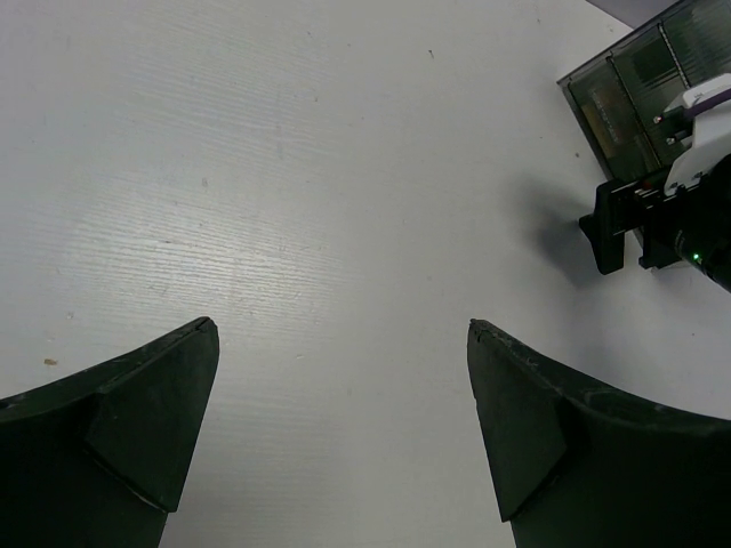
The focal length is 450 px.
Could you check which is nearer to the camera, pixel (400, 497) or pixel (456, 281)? pixel (400, 497)
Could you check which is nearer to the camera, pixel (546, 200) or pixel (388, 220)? pixel (388, 220)
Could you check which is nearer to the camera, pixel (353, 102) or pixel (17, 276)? pixel (17, 276)
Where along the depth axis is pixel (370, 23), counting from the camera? about 40.7 centimetres
